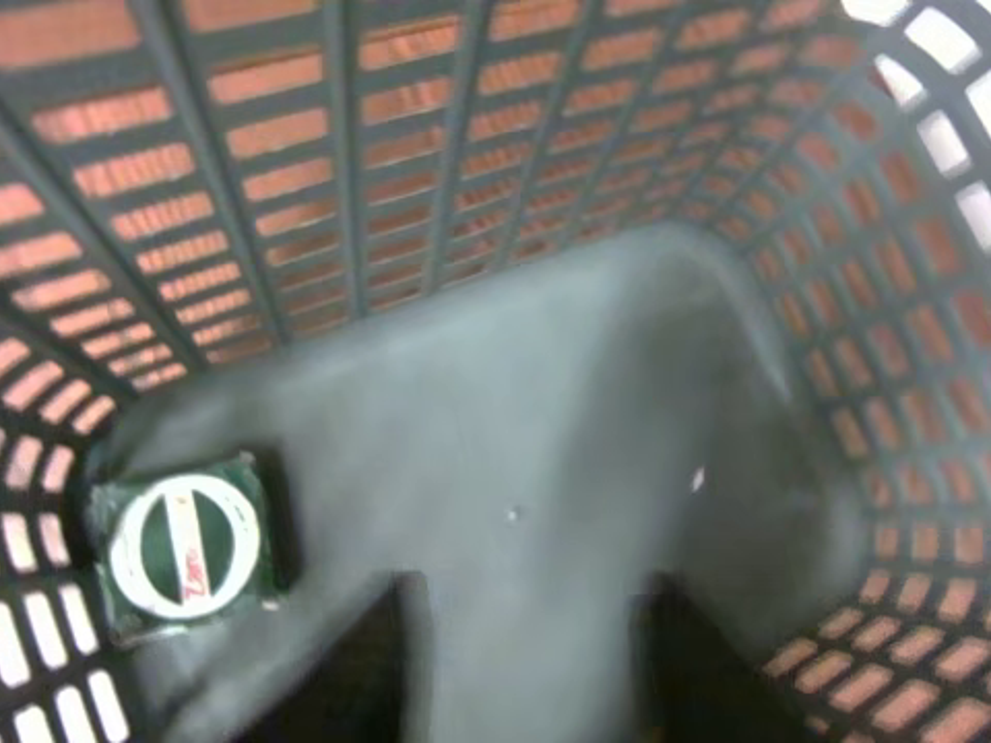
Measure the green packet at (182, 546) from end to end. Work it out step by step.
True span ≈ 6.2 cm
Edges: (167, 476), (200, 623)
Apparent span = √((200 − 167)² + (623 − 476)²) = 151 px
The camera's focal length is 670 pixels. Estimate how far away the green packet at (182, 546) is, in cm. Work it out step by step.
Depth = focal length × true span ÷ apparent span = 670 × 6.2 ÷ 151 = 27.5 cm
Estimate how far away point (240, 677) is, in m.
0.292
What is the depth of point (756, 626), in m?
0.356
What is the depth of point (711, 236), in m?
0.403
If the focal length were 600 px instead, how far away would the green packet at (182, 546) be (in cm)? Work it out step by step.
Depth = focal length × true span ÷ apparent span = 600 × 6.2 ÷ 151 = 24.6 cm
